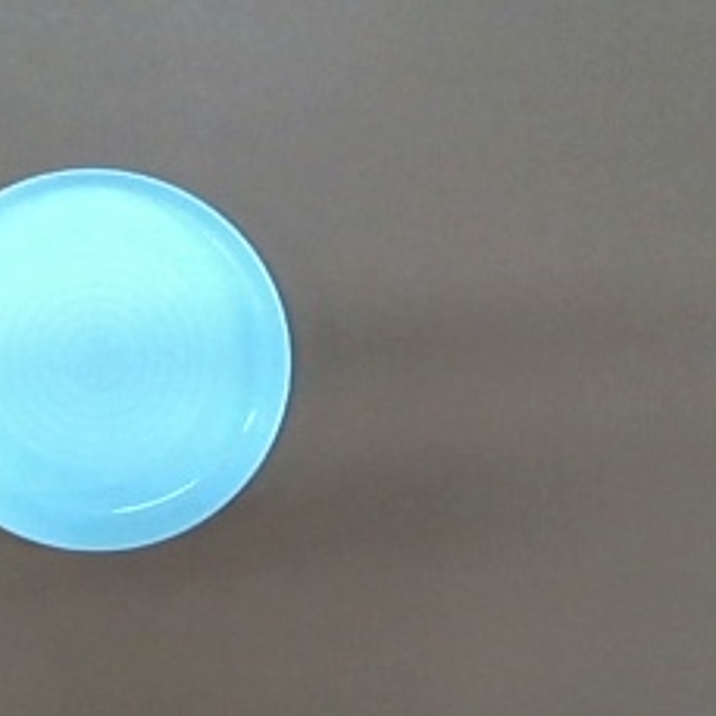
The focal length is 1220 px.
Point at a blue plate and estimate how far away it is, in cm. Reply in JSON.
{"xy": [95, 358], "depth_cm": 58.8}
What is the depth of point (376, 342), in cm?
59.6
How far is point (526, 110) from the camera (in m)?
0.58
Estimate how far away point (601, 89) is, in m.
0.58
